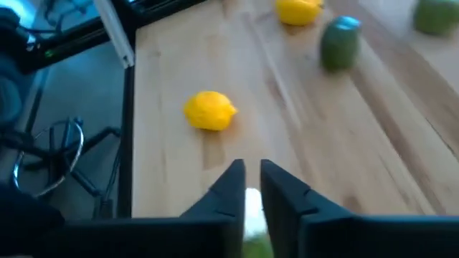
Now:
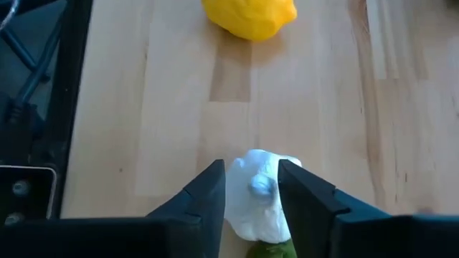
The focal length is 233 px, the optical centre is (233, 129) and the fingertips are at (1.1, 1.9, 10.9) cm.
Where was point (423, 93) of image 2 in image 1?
[326, 126]
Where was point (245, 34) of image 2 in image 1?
[213, 129]
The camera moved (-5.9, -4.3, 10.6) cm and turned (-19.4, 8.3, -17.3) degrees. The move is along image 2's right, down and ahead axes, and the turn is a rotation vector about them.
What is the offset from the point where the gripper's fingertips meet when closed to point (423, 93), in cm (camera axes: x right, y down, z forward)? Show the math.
Match in image 1: (326, 126)
Lens distortion: small
Corrected for the turn = (326, 126) rotated by (19.4, -8.3, 17.3) degrees = (301, 70)
Disparity in x = 301 − 423 = -122 px
Pixels from centre = 301 − 233 = 68 px
Depth = (focal length × move right − pixels from centre × move ahead) ÷ disparity = (233 × (-5.9) − 68 × 10.6) ÷ (-122) = (-1374.7 − 720.8) ÷ (-122) = -2095.5 ÷ (-122) = 17.2 cm
Right of the camera ≈ 14.2 cm
Down from the camera ≈ -2.7 cm
From the fingertips = (right, down, depth) − fingertips = (14.2, -2.7, 17.2) − (1.1, 1.9, 10.9) = (13.1, -4.6, 6.3) cm
Is that point where the fingertips would close? no
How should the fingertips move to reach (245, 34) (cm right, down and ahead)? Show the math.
Match in image 1: (213, 129)
Lens distortion: small
Corrected for the turn = (213, 129) rotated by (19.4, -8.3, 17.3) degrees = (190, 35)
Disparity in x = 190 − 245 = -55 px
Pixels from centre = 190 − 233 = -43 px
Depth = (focal length × move right − pixels from centre × move ahead) ÷ disparity = (233 × (-5.9) − (-43) × 10.6) ÷ (-55) = (-1374.7 − (-455.8)) ÷ (-55) = -918.9 ÷ (-55) = 16.7 cm
Right of the camera = (x − centre x) × depth ÷ focal length = (245 − 233) × 16.7 ÷ 233 = 0.9 cm
Down from the camera = (y − centre y) × depth ÷ focal length = (34 − 129) × 16.7 ÷ 233 = -6.8 cm
From the fingertips = (right, down, depth) − fingertips = (0.9, -6.8, 16.7) − (1.1, 1.9, 10.9) = (-0.2, -8.7, 5.8) cm
Is that point where the fingertips would close? no
